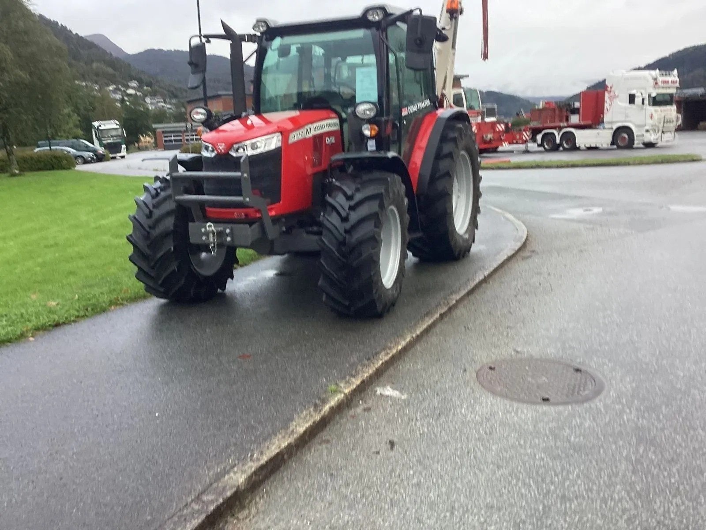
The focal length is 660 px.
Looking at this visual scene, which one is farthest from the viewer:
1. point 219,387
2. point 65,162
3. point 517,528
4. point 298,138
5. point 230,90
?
point 65,162

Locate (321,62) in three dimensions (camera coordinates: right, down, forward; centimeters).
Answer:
(-32, -206, 677)

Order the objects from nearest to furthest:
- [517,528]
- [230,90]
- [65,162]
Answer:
[517,528]
[230,90]
[65,162]

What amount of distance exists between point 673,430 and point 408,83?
4.70 m

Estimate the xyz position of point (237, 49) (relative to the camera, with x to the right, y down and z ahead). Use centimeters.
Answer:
(-124, -231, 712)

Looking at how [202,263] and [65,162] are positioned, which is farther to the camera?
[65,162]

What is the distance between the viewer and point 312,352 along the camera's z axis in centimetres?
536

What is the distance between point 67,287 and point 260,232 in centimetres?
338

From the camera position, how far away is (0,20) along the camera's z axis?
101 ft

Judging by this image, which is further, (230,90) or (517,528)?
(230,90)

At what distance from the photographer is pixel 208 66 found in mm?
6992

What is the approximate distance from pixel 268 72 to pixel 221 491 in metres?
4.91

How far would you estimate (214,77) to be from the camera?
23.3ft

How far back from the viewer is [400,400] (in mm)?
4527

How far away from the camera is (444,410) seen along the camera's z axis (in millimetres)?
4352

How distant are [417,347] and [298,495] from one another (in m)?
2.31

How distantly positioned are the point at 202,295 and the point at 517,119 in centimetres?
4166

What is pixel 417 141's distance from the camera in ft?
24.9

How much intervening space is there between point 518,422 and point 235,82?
192 inches

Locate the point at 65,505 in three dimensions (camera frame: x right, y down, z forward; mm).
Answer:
(-1423, 1189, 3293)

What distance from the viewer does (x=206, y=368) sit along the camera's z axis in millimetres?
5152

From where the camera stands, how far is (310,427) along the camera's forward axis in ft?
13.2

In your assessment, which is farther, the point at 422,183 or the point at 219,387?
the point at 422,183
